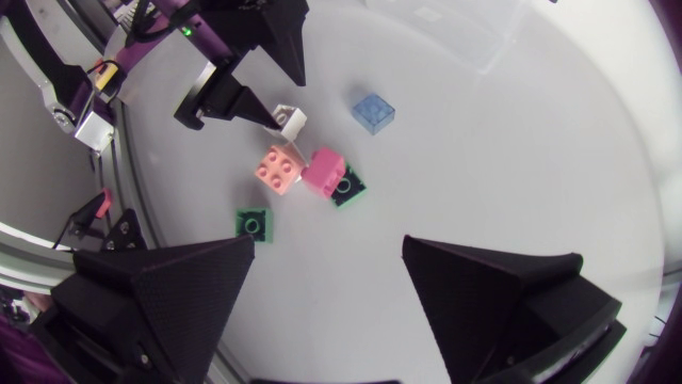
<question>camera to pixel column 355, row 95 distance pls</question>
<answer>about 270 mm</answer>
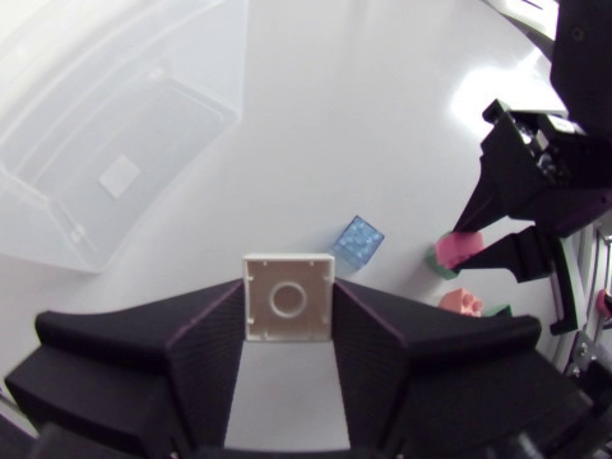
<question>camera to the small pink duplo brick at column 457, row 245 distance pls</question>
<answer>about 206 mm</answer>
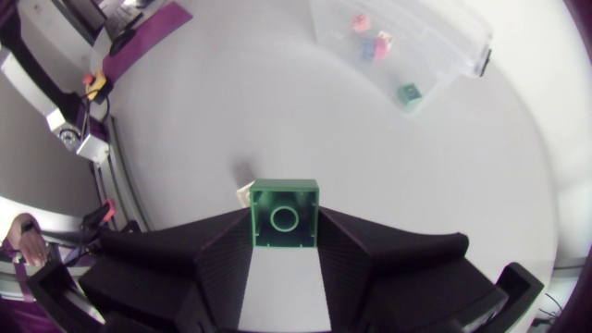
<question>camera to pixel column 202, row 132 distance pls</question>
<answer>about 336 mm</answer>
